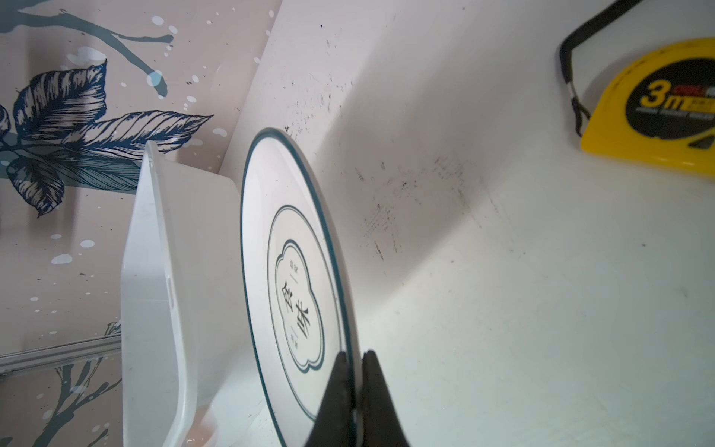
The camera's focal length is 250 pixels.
How far is the emblem plate at pixel (263, 239) from me, looking through this camera? Answer: 7.5 in.
How far is the surface at (233, 75) from me, looking through this camera? Answer: 19.4 in.
How far is the surface at (430, 349) from me, looking through this camera? Answer: 8.5 in.
How far is the surface at (146, 37) from me, looking through this camera? Answer: 15.9 in.
How far is the surface at (515, 285) from me, looking through this camera? Answer: 7.0 in.
How far is the surface at (603, 386) from me, looking through this camera? Answer: 5.7 in.
Find which of the surface at (123, 126) and the surface at (621, 205) lies farther from the camera. Answer: The surface at (123, 126).
